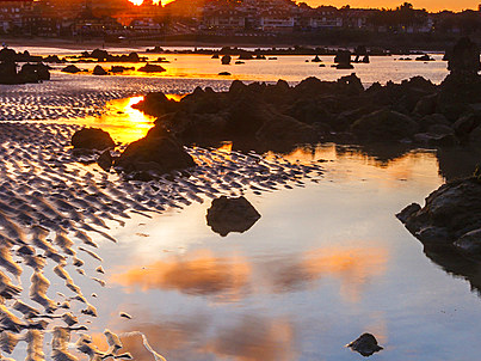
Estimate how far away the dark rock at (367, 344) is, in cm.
776.6
